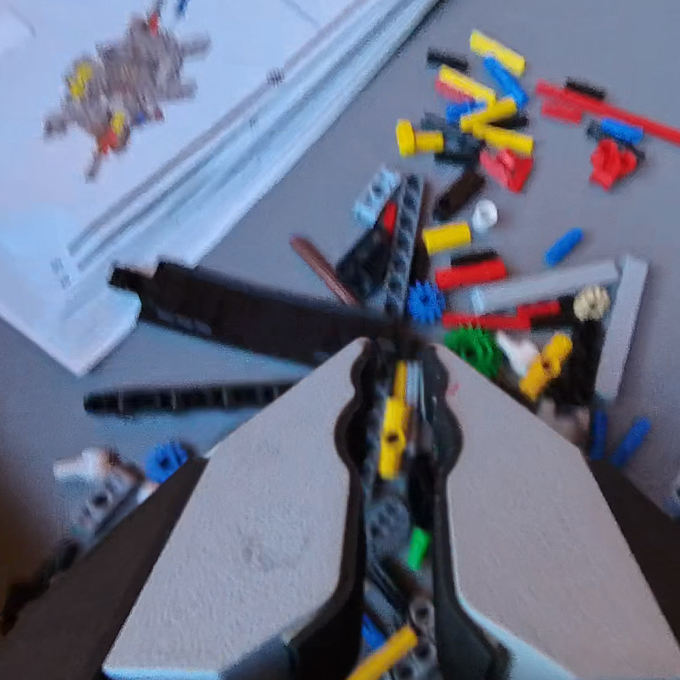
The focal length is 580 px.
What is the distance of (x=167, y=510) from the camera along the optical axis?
0.282 feet

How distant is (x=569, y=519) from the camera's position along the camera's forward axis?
78mm

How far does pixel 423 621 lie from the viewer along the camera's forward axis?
0.167 m

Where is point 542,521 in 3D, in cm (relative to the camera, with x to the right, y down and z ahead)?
(2.9, 2.7, 7.8)

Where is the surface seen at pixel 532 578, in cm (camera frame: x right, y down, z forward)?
(2.5, 3.1, 6.9)

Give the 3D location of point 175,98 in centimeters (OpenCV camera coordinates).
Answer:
(-5.6, -8.3, 22.6)

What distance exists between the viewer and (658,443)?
7.44 inches

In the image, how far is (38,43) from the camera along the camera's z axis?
235mm

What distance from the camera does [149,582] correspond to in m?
0.074

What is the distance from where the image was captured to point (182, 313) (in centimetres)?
20.3

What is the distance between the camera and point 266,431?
0.102m

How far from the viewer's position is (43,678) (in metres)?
0.064
